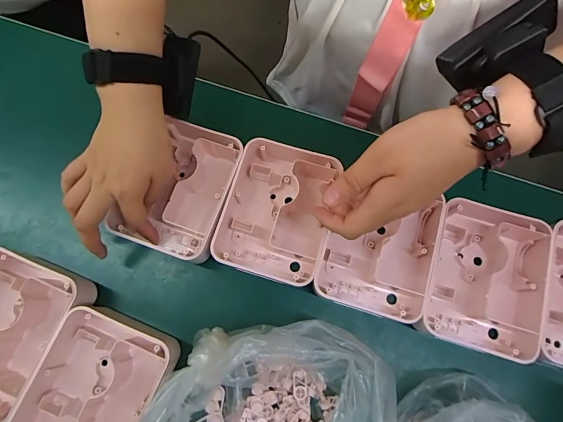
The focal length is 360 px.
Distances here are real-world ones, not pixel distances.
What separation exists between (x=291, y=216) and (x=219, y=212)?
2.96 inches

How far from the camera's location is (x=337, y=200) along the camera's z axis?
0.252 meters

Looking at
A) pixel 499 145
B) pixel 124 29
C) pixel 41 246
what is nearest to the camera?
pixel 499 145

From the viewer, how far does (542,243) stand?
327mm

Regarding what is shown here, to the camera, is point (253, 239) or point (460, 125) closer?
point (460, 125)

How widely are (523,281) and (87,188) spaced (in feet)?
1.320

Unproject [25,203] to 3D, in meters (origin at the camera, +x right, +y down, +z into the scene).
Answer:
(-0.271, -0.008, 0.379)

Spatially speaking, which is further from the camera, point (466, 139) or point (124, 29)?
point (124, 29)

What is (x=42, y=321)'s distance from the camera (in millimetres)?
339

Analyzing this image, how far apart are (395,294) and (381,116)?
0.201m

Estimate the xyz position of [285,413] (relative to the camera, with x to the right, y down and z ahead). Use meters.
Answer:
(0.003, 0.176, 0.311)

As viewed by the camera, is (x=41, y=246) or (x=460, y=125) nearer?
(x=460, y=125)

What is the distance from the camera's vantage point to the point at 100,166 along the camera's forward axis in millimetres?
305

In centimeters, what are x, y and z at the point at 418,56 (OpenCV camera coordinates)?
(11.7, -13.1, 30.5)

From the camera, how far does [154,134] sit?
0.300 metres

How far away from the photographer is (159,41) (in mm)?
296

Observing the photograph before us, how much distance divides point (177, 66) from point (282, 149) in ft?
0.397

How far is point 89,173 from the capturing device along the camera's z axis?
31.0 cm

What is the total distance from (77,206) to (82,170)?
33 millimetres

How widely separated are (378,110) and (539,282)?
229 mm

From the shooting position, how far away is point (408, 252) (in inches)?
14.02

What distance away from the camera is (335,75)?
0.389 meters

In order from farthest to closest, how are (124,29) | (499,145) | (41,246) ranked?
1. (41,246)
2. (124,29)
3. (499,145)
